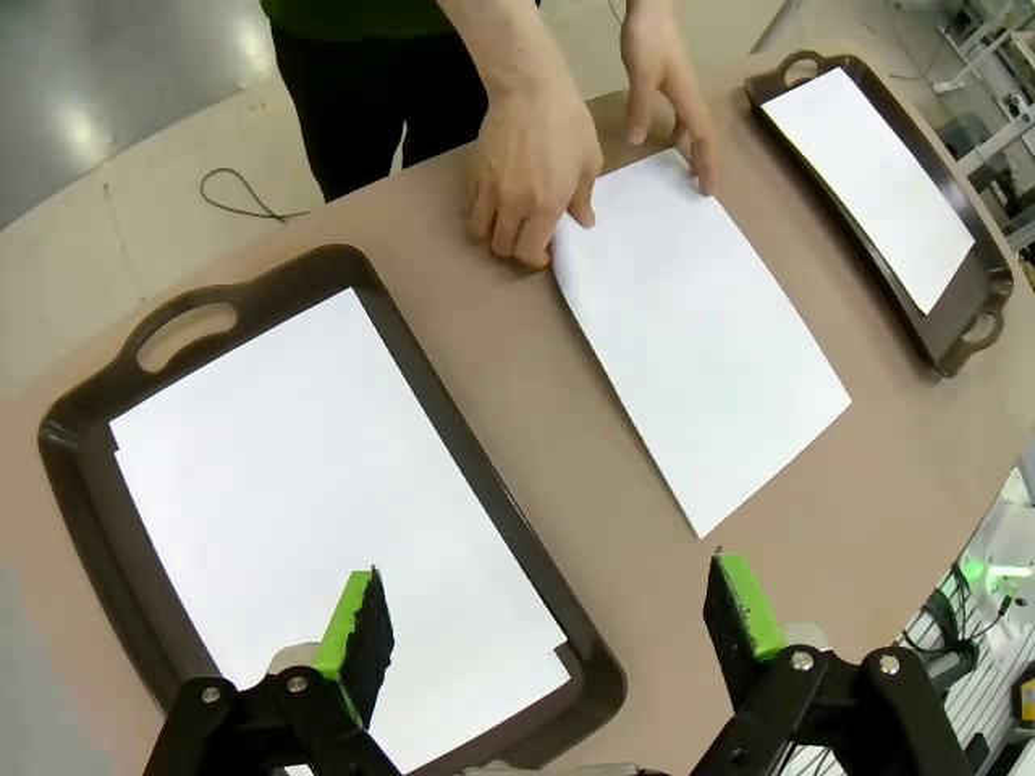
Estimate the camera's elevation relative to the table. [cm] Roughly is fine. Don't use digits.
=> Forty-one centimetres
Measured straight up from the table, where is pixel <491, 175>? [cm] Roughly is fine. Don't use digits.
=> Six centimetres
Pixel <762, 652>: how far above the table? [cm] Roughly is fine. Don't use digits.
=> Thirty-one centimetres
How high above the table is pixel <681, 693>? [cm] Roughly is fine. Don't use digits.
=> Zero centimetres
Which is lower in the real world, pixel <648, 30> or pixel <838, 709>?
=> Pixel <648, 30>
